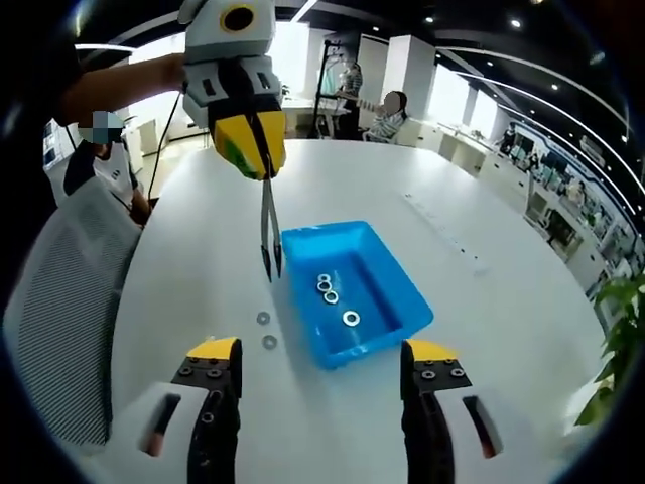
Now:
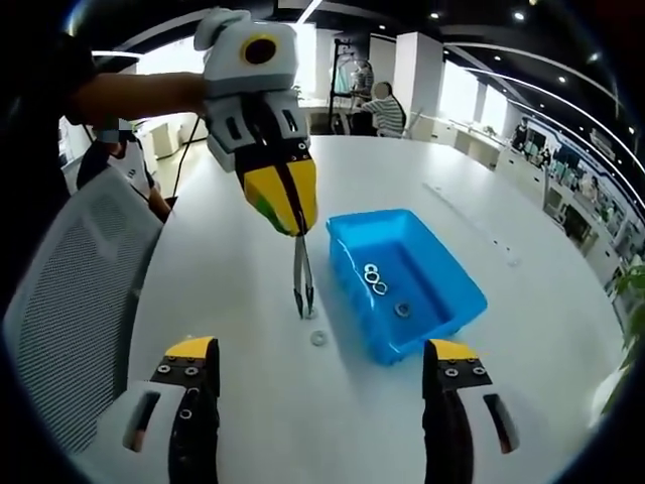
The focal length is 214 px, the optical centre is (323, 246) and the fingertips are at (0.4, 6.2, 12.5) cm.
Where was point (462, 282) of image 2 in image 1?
[410, 294]
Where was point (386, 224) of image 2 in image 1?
[342, 235]
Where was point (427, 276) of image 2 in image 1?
[380, 286]
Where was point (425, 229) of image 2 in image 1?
[379, 241]
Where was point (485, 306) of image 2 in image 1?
[431, 318]
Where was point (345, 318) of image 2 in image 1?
[295, 325]
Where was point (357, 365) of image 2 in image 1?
[304, 370]
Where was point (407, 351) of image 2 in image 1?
[351, 358]
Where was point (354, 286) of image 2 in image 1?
[306, 296]
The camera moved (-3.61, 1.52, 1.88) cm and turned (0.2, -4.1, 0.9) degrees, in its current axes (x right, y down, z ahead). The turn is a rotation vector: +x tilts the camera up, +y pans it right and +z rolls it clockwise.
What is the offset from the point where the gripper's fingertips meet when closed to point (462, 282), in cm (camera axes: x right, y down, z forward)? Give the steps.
Match in image 1: (410, 294)
Lens distortion: too large to triangulate
Estimated depth ≈ 19.1 cm
Right of the camera ≈ 14.7 cm
Down from the camera ≈ 3.9 cm
From the fingertips = (right, down, depth) − fingertips = (14.7, 3.9, 19.1) − (0.4, 6.2, 12.5) = (14.3, -2.3, 6.6) cm
Between the fingers? no
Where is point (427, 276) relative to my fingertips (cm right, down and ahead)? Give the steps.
Match in image 1: (380, 286)
Lens distortion: too large to triangulate
Estimated depth ≈ 24.2 cm
Right of the camera ≈ 13.0 cm
Down from the camera ≈ 3.7 cm
From the fingertips = (right, down, depth) − fingertips = (13.0, 3.7, 24.2) − (0.4, 6.2, 12.5) = (12.6, -2.5, 11.7) cm
Between the fingers? no
